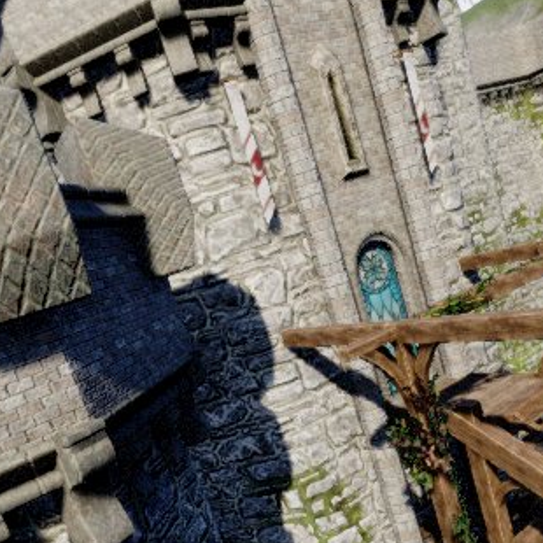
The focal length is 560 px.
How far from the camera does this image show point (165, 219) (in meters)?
8.23

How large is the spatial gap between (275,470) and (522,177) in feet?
96.5

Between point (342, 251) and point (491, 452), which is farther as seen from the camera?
point (342, 251)

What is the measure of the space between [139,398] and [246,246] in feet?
19.0

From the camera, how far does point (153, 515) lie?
6.91m

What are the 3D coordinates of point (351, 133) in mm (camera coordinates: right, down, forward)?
(1771, -2932, 13550)

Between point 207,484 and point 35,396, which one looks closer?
point 35,396

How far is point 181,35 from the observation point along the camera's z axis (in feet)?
37.8

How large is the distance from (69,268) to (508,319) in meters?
5.36

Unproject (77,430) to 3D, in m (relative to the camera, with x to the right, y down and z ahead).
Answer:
(-1.92, 1.57, 5.30)

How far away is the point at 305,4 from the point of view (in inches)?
531

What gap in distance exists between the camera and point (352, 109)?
45.4 ft

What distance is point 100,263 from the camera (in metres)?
6.91

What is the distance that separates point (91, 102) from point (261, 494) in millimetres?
9080

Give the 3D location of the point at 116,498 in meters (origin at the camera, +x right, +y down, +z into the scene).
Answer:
(-1.71, 2.49, 5.77)

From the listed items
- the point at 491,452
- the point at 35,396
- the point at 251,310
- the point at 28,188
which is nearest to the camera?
the point at 28,188

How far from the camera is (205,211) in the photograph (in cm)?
1192

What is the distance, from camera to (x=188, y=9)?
1164 cm

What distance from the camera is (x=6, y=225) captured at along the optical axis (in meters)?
4.88

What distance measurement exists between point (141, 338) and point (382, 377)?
7568 millimetres

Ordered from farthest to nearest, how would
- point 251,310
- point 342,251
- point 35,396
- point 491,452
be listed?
point 342,251 > point 251,310 > point 491,452 > point 35,396

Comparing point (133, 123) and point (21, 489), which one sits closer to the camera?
point (21, 489)

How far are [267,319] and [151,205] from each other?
4.62 meters
